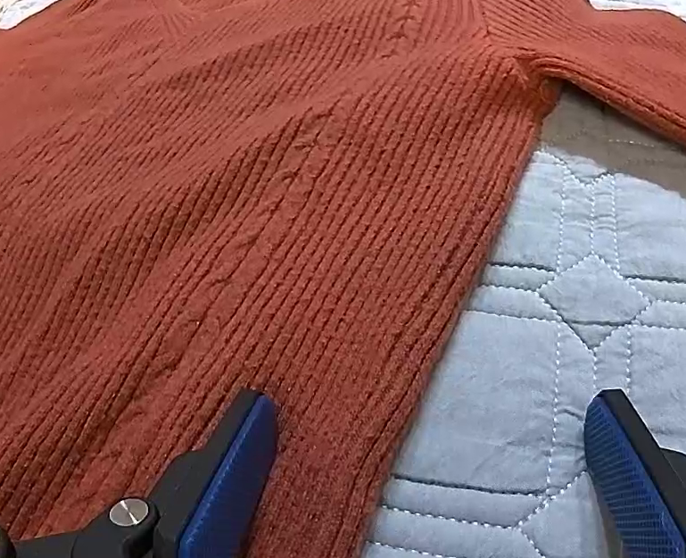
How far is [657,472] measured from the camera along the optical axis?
0.08m

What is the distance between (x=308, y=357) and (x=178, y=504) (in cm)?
5.3

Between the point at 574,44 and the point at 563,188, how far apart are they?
0.07 m

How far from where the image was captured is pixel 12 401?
0.423 ft

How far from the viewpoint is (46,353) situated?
0.14 metres

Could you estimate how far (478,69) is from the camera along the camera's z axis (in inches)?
6.73

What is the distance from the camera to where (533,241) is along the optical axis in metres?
0.14

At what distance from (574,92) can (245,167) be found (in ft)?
0.39

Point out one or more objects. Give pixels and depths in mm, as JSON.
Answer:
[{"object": "tabletop", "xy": [655, 341], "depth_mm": 120}]

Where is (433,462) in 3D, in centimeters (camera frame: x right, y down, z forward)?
(1.9, 4.0, 11.3)

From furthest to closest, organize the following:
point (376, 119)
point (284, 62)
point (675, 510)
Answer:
point (284, 62) → point (376, 119) → point (675, 510)

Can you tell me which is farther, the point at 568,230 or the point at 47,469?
the point at 568,230

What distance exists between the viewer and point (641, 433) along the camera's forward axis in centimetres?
8.8

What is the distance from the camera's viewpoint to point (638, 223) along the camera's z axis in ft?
0.47

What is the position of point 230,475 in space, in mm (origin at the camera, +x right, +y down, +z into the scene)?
(-21, 34, 92)

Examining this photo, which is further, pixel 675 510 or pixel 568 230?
pixel 568 230

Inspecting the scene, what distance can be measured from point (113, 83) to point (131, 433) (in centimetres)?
17.5

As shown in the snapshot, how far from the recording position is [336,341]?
12.9 cm
